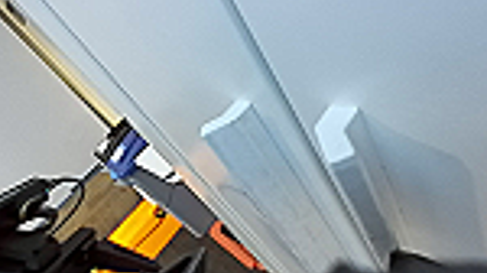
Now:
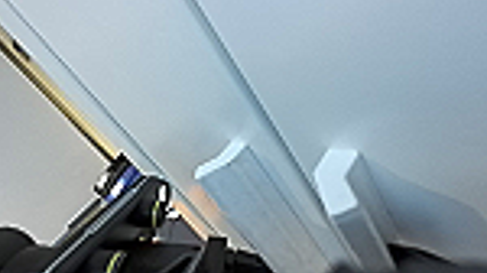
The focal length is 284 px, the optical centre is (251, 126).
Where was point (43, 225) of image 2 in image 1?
hidden
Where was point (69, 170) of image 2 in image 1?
[69, 136]
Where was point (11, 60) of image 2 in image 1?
[7, 24]
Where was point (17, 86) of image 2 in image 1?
[14, 50]
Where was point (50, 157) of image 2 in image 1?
[49, 123]
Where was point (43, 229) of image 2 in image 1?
hidden
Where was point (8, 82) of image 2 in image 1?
[3, 45]
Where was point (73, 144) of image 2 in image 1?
[71, 110]
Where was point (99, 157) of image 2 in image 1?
[99, 125]
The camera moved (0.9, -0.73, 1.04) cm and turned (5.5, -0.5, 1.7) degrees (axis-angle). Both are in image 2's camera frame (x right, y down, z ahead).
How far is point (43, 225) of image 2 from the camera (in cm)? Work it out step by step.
Match in image 1: hidden, so can't triangulate
Depth by eye ≈ 172.7 cm
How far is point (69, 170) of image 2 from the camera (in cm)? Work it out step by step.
Match in image 1: (69, 136)
Lens distortion: small
Without the rotation = (69, 136) rotated by (-5.5, 0.5, -1.7) degrees = (72, 169)
Parallax in x = 72 − 69 = 3 px, too small to triangulate
Depth by eye ≈ 183.8 cm
